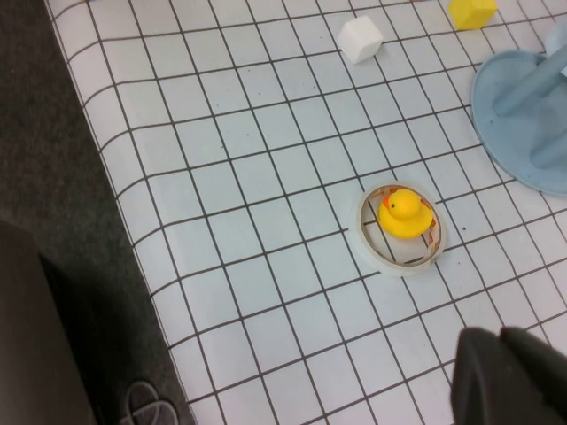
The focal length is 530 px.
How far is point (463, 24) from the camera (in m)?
0.615
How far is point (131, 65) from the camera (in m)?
0.498
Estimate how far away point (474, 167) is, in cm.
55.8
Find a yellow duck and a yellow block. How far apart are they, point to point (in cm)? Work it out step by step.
Yellow duck: pixel (404, 216), depth ≈ 48.1 cm
Yellow block: pixel (471, 15), depth ≈ 60.5 cm
Offset in the image plane ≈ 24.9 cm
Depth offset = 60.5 − 48.1 = 12.4 cm
Straight-line distance = √(offset in the image plane² + depth offset²) = √(24.9² + 12.4²) = 27.8 cm
